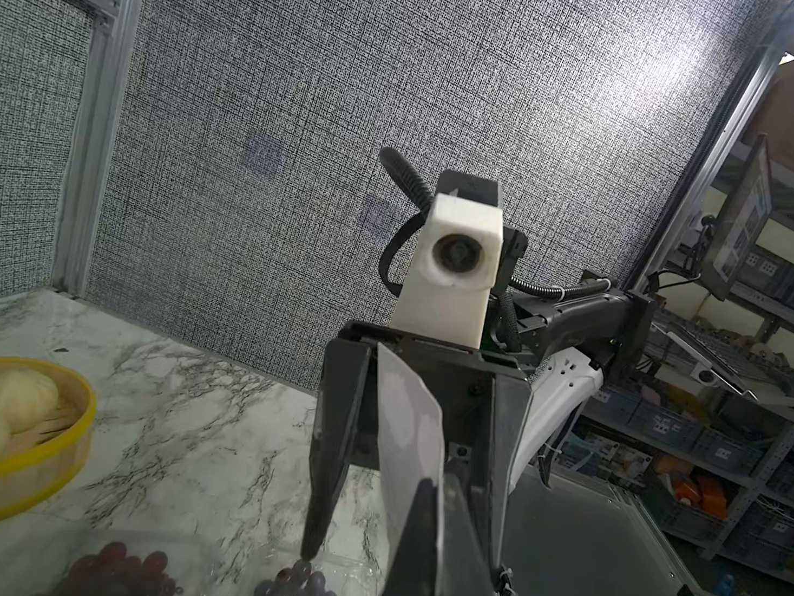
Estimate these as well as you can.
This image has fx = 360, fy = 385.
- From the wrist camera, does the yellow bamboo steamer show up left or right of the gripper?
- left
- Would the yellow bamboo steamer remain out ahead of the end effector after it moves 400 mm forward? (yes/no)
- no
